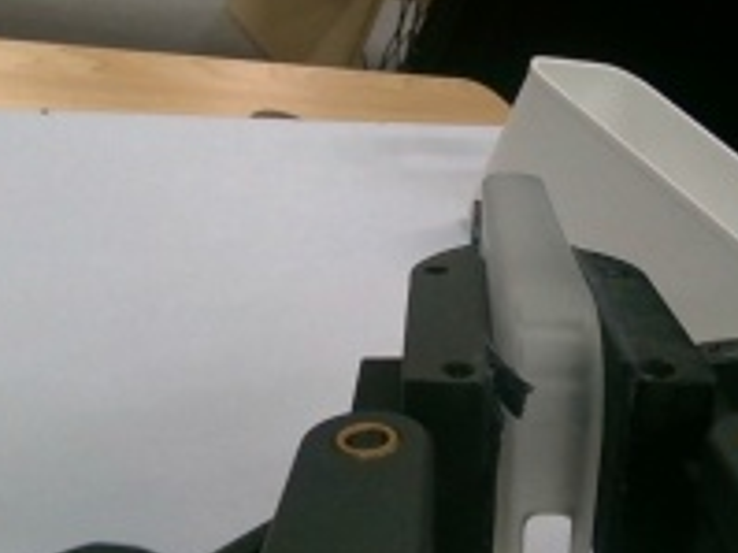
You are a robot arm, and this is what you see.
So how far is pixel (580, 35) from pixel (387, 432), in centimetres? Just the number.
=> 138.0
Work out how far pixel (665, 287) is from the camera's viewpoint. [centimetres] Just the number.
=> 34.5
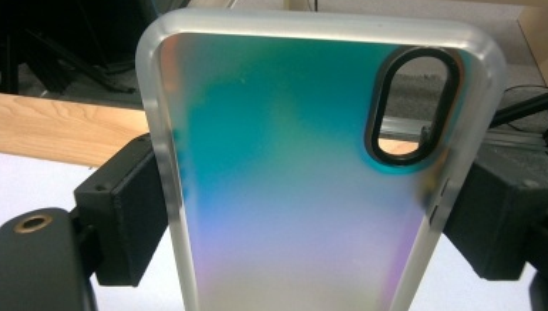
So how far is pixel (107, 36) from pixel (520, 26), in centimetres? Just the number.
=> 211.4
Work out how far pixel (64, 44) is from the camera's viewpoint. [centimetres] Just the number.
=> 132.5
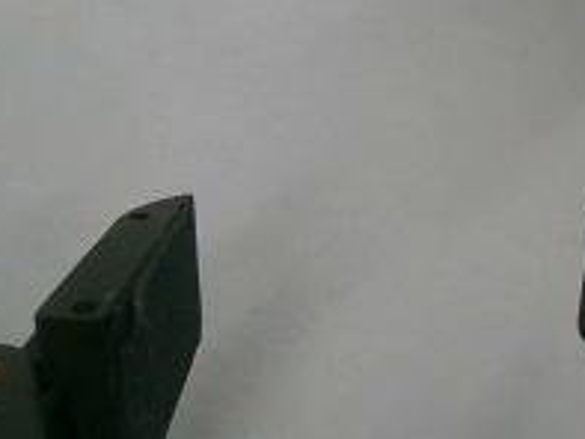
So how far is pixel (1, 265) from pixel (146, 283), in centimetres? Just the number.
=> 7.8
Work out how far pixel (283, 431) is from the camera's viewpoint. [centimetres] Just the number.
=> 14.4
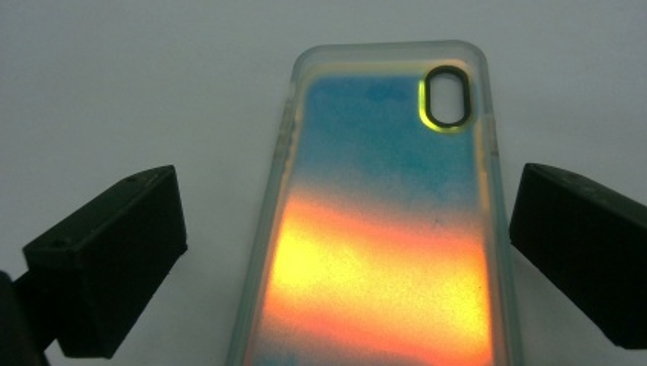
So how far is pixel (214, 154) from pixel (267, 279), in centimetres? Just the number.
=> 5.7
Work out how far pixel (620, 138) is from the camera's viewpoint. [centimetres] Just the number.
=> 11.4
